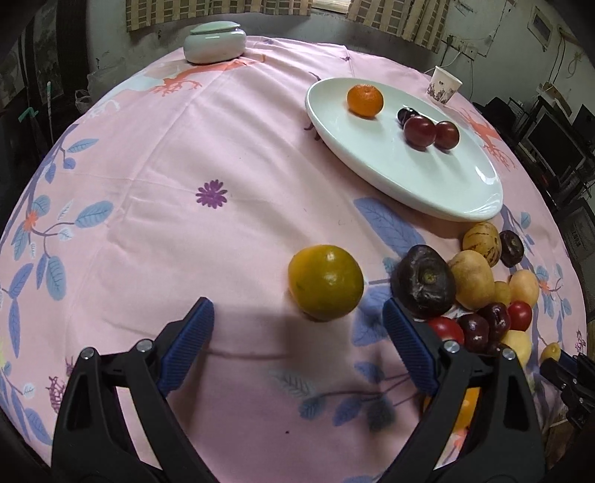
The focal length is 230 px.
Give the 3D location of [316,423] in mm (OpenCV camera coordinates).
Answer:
(10, 99, 90)

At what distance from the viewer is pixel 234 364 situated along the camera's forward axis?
0.341ft

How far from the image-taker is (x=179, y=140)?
7.52 inches

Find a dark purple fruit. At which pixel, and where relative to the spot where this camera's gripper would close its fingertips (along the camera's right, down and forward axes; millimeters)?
[424, 282], offset (78, -6, -9)

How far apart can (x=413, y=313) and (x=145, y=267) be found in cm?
17.2

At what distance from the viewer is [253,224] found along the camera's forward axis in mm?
153

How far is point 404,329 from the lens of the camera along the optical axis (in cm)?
8.8

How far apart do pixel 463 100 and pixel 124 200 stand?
0.803 meters

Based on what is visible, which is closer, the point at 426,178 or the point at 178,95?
the point at 426,178

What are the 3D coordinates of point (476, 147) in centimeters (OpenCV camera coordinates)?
(25.7, -12.6, 23.4)

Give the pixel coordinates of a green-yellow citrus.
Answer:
(325, 282)

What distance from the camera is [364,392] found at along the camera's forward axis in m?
0.102

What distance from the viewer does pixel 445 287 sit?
12.2cm

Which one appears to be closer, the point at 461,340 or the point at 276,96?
the point at 461,340

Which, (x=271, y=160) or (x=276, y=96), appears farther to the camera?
(x=276, y=96)

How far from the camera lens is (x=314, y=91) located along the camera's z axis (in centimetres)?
21.6

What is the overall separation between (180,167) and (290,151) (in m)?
0.100

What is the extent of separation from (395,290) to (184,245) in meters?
0.138

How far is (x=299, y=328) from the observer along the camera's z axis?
120 millimetres
